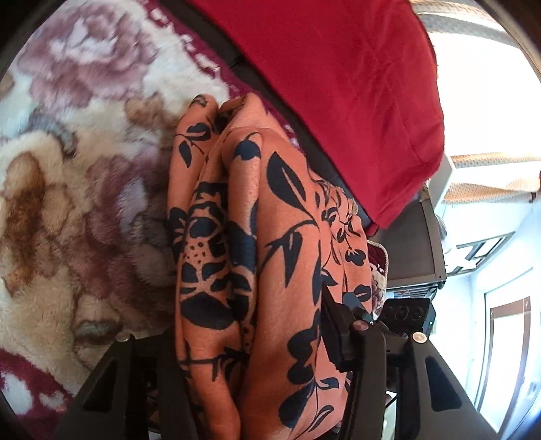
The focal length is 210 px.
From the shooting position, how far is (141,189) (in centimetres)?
11.6

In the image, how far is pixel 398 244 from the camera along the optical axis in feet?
2.956

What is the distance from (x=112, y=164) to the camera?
0.325 ft

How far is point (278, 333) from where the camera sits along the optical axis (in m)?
0.066

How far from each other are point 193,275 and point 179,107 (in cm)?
15.6

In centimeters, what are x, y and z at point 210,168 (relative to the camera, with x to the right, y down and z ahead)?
(-2.5, -2.7, 8.2)

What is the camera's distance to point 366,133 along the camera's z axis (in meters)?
0.429

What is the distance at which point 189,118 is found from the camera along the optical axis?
0.105 m

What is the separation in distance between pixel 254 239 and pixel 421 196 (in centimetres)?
120.3

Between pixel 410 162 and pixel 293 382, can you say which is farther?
pixel 410 162

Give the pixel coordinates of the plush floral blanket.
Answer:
(85, 190)

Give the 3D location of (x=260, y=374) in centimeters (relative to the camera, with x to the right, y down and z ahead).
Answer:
(-0.3, 5.4, 6.5)

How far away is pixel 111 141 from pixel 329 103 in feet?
1.296

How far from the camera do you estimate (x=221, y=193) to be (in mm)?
81

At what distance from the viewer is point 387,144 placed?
1.567 feet

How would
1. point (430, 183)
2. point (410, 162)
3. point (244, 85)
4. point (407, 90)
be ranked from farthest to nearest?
1. point (430, 183)
2. point (410, 162)
3. point (407, 90)
4. point (244, 85)

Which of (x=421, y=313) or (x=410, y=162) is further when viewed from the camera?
(x=410, y=162)

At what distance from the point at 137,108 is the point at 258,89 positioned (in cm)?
25.0
